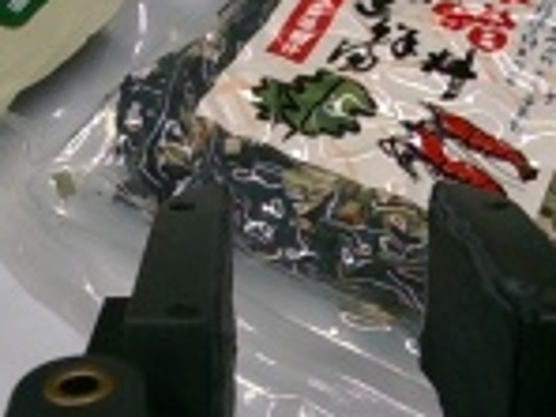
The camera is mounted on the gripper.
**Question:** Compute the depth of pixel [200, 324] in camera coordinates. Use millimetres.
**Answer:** 74

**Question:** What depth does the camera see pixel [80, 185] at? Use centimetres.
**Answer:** 23.5

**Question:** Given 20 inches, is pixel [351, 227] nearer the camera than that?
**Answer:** Yes.

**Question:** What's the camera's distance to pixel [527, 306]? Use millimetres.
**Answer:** 75

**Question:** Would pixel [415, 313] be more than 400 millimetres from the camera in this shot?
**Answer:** No.

